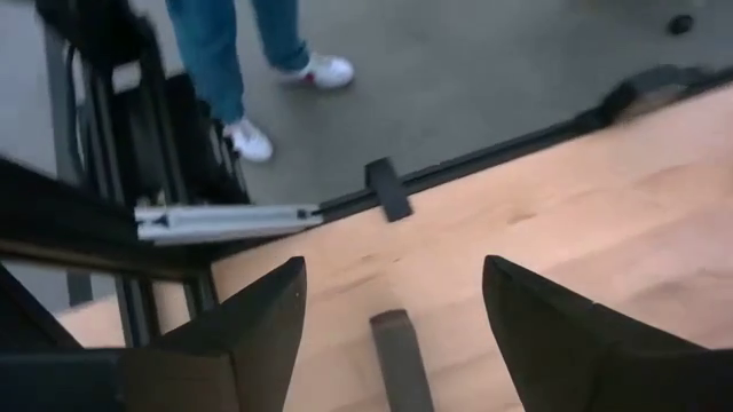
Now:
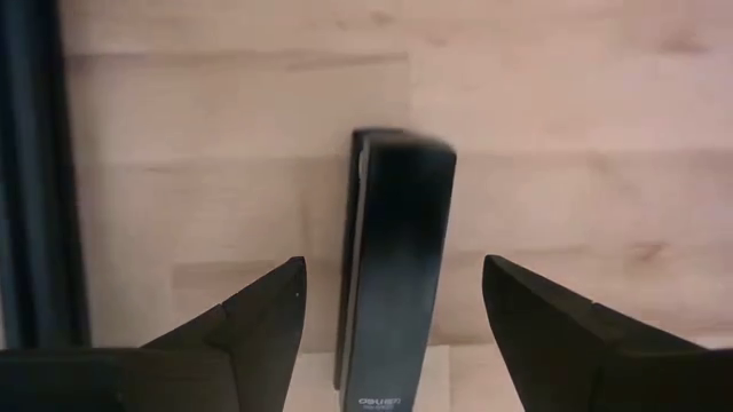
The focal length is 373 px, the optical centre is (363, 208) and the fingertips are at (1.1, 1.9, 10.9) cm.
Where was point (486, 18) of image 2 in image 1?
[416, 240]
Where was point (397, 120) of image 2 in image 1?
[390, 305]
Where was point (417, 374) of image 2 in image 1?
out of view
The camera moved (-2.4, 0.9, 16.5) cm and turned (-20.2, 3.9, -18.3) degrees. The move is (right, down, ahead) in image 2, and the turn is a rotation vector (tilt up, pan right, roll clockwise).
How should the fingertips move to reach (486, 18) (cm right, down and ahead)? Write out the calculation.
Match in image 1: (416, 240)
Lens distortion: small
Corrected for the turn = (416, 240) rotated by (20.2, -3.9, 18.3) degrees = (400, 120)
Parallax in y = 120 − 18 = 102 px
Pixels from centre = 120 − 208 = -88 px
Depth = (focal length × move down − pixels from centre × move ahead) / parallax = (373 × 0.9 − (-88) × 16.5) / 102 = (335.7 − (-1452)) / 102 = 1787.7 / 102 = 17.5 cm
Right of the camera = (x − centre x) × depth / focal length = (486 − 363) × 17.5 / 373 = 5.8 cm
Down from the camera = (y − centre y) × depth / focal length = (18 − 208) × 17.5 / 373 = -8.9 cm
Offset = (right, down, depth) − fingertips = (5.8, -8.9, 17.5) − (1.1, 1.9, 10.9) = (4.7, -10.8, 6.6) cm
Would closing now pinch that exact spot? no
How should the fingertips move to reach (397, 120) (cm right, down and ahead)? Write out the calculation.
Match in image 1: (390, 305)
Lens distortion: small
Corrected for the turn = (390, 305) rotated by (20.2, -3.9, 18.3) degrees = (354, 173)
Parallax in y = 173 − 120 = 53 px
Pixels from centre = 173 − 208 = -35 px
Depth = (focal length × move down − pixels from centre × move ahead) / parallax = (373 × 0.9 − (-35) × 16.5) / 53 = (335.7 − (-577.5)) / 53 = 913.2 / 53 = 17.2 cm
Right of the camera = (x − centre x) × depth / focal length = (397 − 363) × 17.2 / 373 = 1.6 cm
Down from the camera = (y − centre y) × depth / focal length = (120 − 208) × 17.2 / 373 = -4.1 cm
Offset = (right, down, depth) − fingertips = (1.6, -4.1, 17.2) − (1.1, 1.9, 10.9) = (0.5, -6.0, 6.3) cm
Would closing now pinch that exact spot? no
